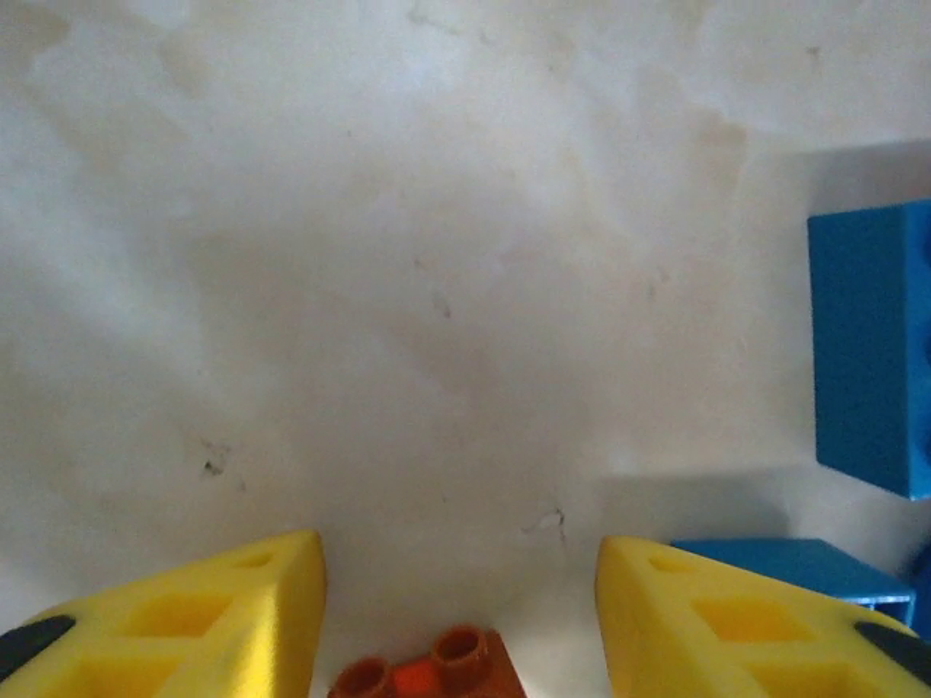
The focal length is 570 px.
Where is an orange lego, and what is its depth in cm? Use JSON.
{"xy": [467, 662], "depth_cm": 8.6}
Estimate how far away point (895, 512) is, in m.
0.12
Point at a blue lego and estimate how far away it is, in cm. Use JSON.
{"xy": [809, 563], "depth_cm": 9.9}
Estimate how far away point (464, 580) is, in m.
0.10
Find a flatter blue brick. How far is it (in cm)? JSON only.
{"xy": [867, 255], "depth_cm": 9.2}
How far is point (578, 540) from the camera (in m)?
0.10
